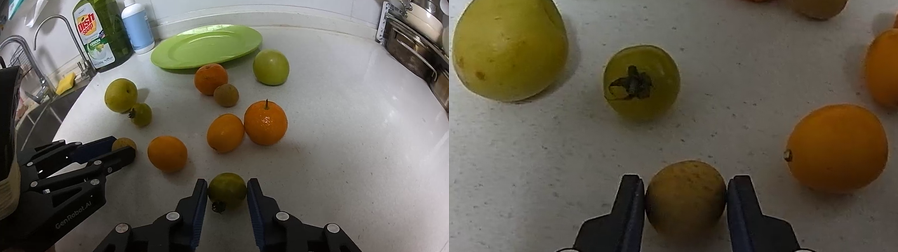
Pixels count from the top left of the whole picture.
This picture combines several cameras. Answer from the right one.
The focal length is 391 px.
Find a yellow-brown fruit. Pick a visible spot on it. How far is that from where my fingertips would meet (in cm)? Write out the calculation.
Where the fingertips would meet: at (683, 189), depth: about 13.1 cm
Yellow-brown fruit: at (686, 207), depth: about 11.2 cm
Forward = object depth - fingertip depth = 11.2 - 13.1 = -1.9 cm
Right of the fingertips: about 0.1 cm
Down from the fingertips: about 0.1 cm
Total distance = sqrt(forward^2 + right^2 + down^2) = sqrt((-1.9)^2 + 0.1^2 + 0.1^2) = 1.9 cm
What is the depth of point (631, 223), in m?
0.093
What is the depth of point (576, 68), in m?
0.175
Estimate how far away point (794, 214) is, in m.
0.133
